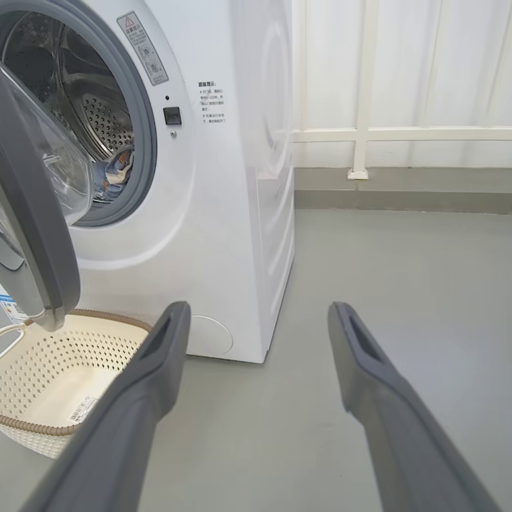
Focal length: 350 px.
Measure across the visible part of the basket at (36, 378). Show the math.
Real span ~ 21.9 cm
Edges: (0, 430), (84, 310)
Span in the image = sqrt((84 - 0)**2 + (430 - 310)**2) = 146 px
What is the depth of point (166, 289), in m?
0.572
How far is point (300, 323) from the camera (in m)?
0.726
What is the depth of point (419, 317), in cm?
70.8
